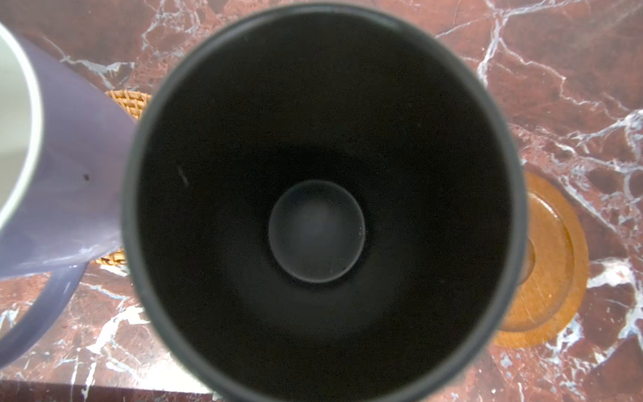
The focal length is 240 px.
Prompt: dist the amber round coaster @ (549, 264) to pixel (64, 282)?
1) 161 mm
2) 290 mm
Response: 2)

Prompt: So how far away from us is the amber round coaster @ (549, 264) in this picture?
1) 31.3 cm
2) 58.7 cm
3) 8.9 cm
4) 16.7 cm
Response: 4)

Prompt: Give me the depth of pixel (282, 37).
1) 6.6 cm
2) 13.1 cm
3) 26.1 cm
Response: 1)

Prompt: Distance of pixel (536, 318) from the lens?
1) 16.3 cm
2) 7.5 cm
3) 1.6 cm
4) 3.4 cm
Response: 1)

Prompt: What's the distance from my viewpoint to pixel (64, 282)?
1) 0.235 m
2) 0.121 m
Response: 2)

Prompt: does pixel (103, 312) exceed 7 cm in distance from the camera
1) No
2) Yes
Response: 2)

